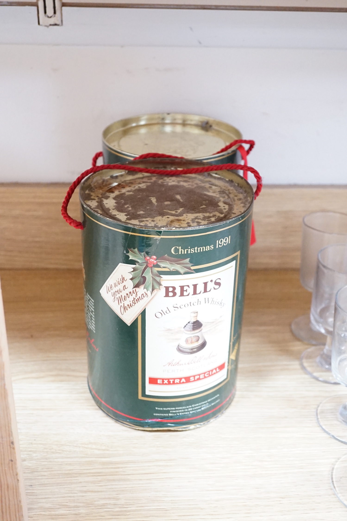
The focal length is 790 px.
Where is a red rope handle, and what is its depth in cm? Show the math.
Pixel: (153, 171)
Endpoints: (67, 191), (253, 168)
Apparent span = sqrt((253 - 67)^2 + (191 - 168)^2) = 187 px
Physical span ≈ 16.3 cm
Distance from the camera = focal length * physical span / apparent span = 790 * 16.3 / 187 = 68.9 cm
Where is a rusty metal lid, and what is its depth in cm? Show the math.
Pixel: (167, 196)
Endpoints: (79, 194), (253, 197)
Apparent span = sqrt((253 - 79)^2 + (197 - 194)^2) = 174 px
Physical span ≈ 15.0 cm
Distance from the camera = focal length * physical span / apparent span = 790 * 15.0 / 174 = 68.1 cm
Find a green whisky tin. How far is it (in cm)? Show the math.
Pixel: (165, 292)
Endpoints: (160, 429), (167, 158)
Apparent span = sqrt((167 - 160)^2 + (429 - 158)^2) = 271 px
Physical span ≈ 23.1 cm
Distance from the camera = focal length * physical span / apparent span = 790 * 23.1 / 271 = 67.3 cm
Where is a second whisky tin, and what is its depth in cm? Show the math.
Pixel: (170, 138)
Endpoints: (102, 138), (241, 138)
Apparent span = 241 - 102 = 139 px
Physical span ≈ 14.4 cm
Distance from the camera = focal length * physical span / apparent span = 790 * 14.4 / 139 = 81.8 cm
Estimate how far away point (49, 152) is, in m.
0.887
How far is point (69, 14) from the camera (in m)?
0.802
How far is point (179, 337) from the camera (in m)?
0.664
